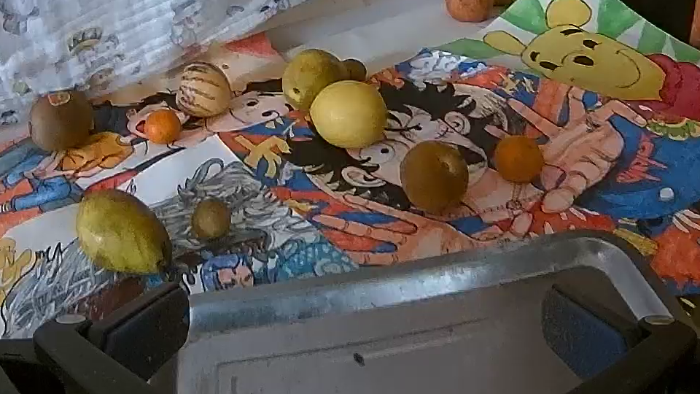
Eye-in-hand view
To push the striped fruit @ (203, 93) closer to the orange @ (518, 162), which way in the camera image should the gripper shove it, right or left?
Right.
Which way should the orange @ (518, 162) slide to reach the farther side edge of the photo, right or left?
Left.
